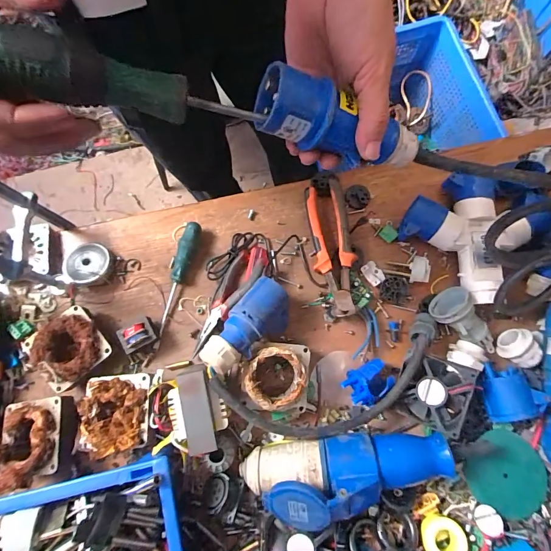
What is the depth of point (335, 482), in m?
0.340
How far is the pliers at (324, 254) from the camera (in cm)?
47.0
